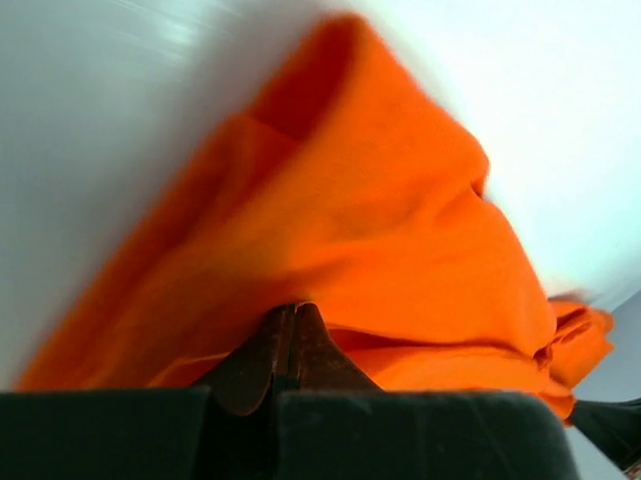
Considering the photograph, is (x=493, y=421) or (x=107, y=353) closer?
(x=493, y=421)

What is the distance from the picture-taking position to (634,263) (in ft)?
1.577

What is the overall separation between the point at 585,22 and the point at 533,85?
0.72 inches

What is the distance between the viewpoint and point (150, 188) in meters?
0.088

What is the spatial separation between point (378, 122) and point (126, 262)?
0.065 meters

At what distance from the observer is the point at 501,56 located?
0.112 metres

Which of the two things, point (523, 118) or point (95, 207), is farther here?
point (523, 118)

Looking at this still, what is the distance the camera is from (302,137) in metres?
0.100

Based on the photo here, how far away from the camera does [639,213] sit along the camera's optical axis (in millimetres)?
314

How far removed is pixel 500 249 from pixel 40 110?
0.576 feet

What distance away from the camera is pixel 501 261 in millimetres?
204

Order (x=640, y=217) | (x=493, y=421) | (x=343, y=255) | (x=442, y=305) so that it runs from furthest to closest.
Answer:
(x=640, y=217), (x=442, y=305), (x=343, y=255), (x=493, y=421)

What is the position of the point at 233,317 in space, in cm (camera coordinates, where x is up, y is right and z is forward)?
(-2.1, -2.4, 12.3)

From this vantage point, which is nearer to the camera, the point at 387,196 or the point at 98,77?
the point at 98,77

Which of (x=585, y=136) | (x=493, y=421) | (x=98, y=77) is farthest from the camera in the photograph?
(x=585, y=136)

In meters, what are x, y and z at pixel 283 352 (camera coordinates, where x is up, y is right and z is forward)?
(-0.024, -0.008, 0.096)

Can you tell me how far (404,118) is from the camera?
0.360ft

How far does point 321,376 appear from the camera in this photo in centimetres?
8.1

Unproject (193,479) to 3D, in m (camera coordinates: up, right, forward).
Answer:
(-0.020, -0.010, 0.037)

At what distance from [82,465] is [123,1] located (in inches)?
2.29

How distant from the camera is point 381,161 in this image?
11.6 cm

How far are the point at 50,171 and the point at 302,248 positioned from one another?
0.203 ft

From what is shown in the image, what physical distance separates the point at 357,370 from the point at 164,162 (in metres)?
0.053
